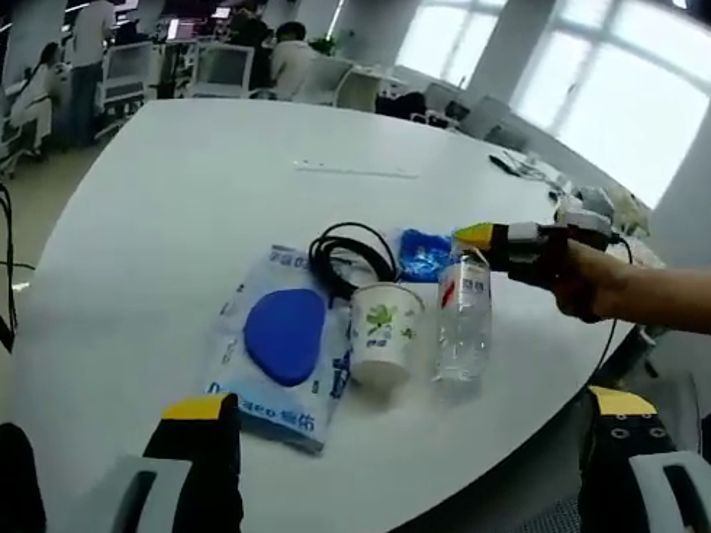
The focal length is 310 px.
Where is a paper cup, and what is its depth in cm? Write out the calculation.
Location: (388, 310)
Edges: (385, 390), (387, 284)
Span in the image = √((387 - 385)² + (390 - 284)²) = 106 px
Actual span ≈ 9.9 cm
Distance from the camera = focal length × actual span / span in the image = 310 × 9.9 / 106 = 29.0 cm
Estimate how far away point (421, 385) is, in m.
0.291
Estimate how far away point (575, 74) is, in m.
2.036
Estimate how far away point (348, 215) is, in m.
0.487
